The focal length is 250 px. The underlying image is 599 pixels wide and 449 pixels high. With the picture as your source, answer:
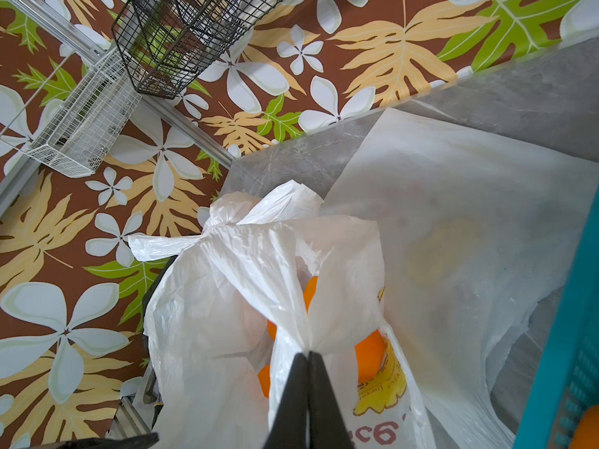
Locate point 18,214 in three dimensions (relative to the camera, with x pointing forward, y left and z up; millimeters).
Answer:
(558, 606, 20)

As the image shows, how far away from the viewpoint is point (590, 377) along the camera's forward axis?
187 mm

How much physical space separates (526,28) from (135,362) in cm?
107.0

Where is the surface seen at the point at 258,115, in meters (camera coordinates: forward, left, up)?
(0.699, 0.111, 0.281)

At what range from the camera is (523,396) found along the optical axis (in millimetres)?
229

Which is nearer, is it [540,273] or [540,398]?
[540,398]

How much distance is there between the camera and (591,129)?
28.2 centimetres

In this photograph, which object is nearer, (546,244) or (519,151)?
(546,244)

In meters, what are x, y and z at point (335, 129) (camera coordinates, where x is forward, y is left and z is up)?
(0.590, -0.085, 0.208)

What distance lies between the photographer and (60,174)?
2.006 ft

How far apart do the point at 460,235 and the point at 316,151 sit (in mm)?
374

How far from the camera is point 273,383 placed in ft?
0.39

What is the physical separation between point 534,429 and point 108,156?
0.89 meters

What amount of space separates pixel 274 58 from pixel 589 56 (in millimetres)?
494

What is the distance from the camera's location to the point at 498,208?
293 mm

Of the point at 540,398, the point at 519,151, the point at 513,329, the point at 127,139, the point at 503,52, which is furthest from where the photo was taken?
the point at 127,139

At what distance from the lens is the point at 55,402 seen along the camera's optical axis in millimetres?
592

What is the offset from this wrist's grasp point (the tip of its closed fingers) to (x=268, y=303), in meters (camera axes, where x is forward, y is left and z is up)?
(0.022, 0.017, 0.016)

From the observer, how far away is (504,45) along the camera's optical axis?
389 mm

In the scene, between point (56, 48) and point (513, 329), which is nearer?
point (513, 329)

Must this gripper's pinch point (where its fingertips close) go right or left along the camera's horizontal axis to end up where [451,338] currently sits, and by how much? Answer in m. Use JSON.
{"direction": "right", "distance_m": 0.166}

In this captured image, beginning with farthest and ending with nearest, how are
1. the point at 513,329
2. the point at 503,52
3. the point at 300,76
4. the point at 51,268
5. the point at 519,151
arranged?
the point at 51,268, the point at 300,76, the point at 503,52, the point at 519,151, the point at 513,329

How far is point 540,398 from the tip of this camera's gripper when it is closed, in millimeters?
172

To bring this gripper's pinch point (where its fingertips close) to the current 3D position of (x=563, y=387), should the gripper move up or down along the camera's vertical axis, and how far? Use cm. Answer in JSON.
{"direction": "down", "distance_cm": 4.5}

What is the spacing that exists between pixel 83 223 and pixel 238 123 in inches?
18.35

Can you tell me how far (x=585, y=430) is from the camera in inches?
6.55

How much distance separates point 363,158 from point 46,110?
728 millimetres
